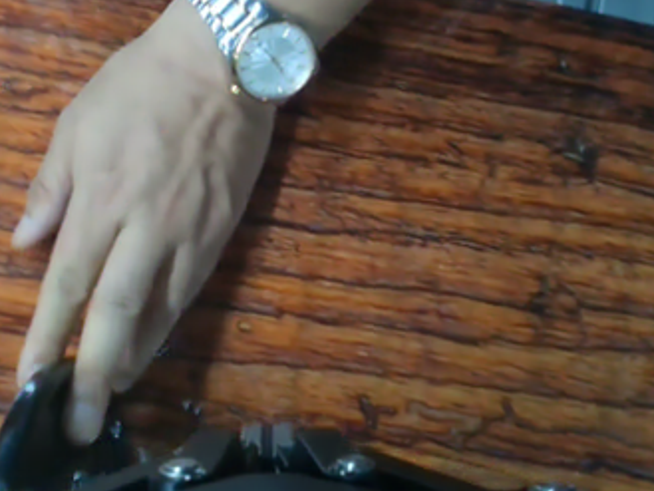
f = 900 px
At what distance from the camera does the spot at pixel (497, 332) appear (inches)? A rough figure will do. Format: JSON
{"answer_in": 18}

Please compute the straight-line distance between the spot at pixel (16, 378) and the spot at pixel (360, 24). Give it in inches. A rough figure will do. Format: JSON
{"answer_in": 9}

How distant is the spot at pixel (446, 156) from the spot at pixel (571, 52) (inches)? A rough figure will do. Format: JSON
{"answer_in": 4}

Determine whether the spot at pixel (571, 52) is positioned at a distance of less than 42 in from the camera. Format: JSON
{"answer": true}

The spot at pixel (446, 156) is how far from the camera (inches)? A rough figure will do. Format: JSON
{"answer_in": 18}

